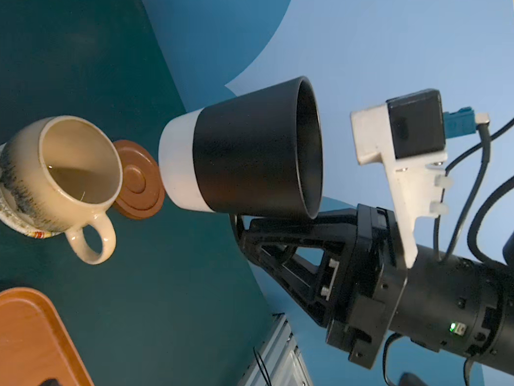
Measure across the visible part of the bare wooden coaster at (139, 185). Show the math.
Physical size: about 10.5 cm
Edge pixels: (138, 220), (139, 145)
Size in the image = sqrt((139 - 138)^2 + (220 - 145)^2) = 75 px
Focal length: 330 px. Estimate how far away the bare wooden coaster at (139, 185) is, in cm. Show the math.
Depth = focal length * physical size / size in the image = 330 * 10.5 / 75 = 46.2 cm
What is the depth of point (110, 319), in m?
0.378
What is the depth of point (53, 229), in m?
0.310
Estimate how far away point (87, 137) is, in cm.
33.5
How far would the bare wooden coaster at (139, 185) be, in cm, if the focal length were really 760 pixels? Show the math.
Depth = focal length * physical size / size in the image = 760 * 10.5 / 75 = 106.4 cm
